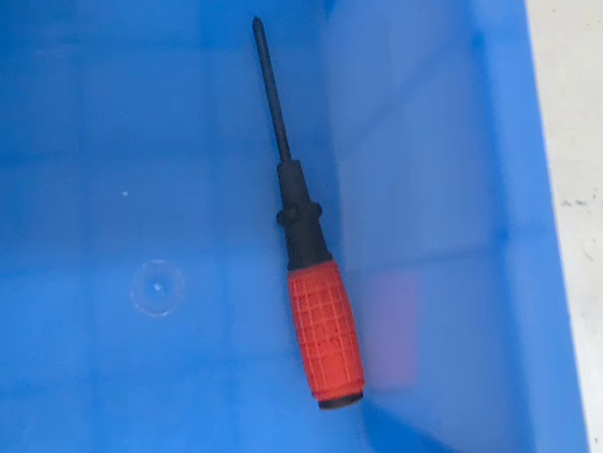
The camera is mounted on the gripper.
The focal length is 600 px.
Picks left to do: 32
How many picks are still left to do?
32 picks
Estimate depth: the point at x=184, y=322. I need it in cm. Round it.
It's 20 cm away.
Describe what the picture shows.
A screwdriver with a red and black handle lies inside a blue plastic bin.
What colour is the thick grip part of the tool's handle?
The grip is red.
Need depth of the point at x=409, y=379 from the camera. I need it in cm. Round it.
Maybe 16 cm.
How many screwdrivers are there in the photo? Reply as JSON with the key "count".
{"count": 1}
